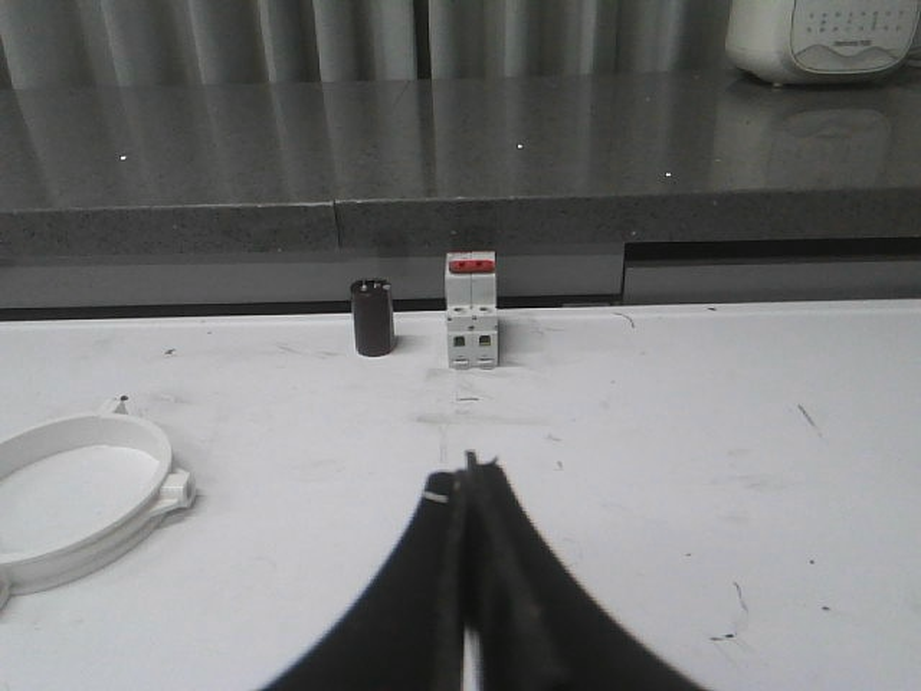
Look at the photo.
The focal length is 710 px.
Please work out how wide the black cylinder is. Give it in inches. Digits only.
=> 1.1
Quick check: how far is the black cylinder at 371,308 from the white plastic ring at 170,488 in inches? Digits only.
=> 7.4
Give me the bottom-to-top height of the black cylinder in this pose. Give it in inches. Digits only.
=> 2.0
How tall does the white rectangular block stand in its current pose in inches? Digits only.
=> 2.9
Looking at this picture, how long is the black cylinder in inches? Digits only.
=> 2.2
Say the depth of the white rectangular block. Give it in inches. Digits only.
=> 19.3
